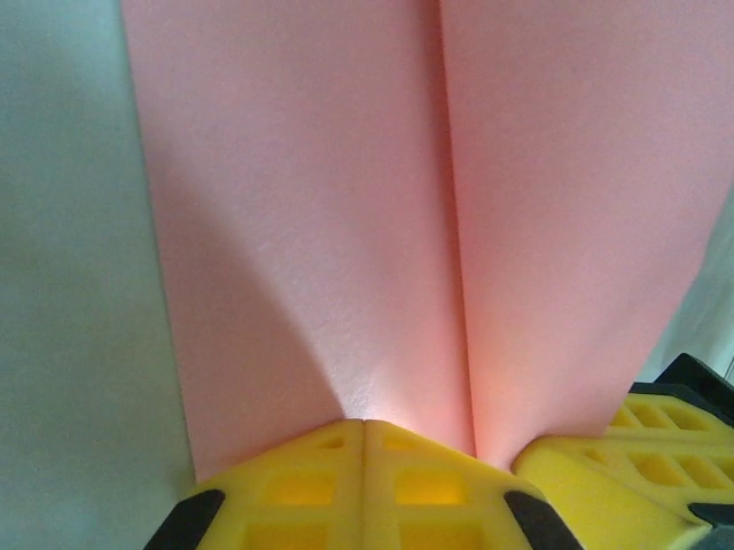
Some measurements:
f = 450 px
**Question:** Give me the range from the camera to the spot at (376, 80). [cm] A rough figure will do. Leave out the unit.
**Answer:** 6

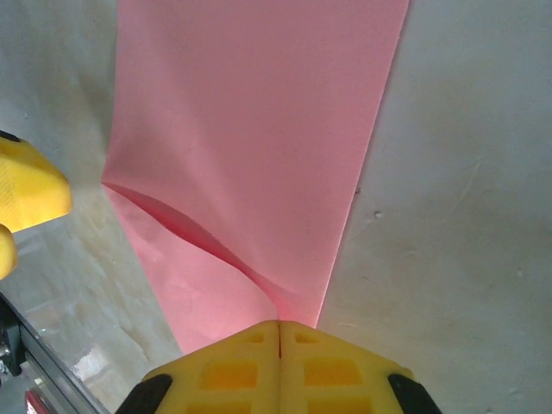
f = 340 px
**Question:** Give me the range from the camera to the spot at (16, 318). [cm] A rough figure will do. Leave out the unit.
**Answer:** 30

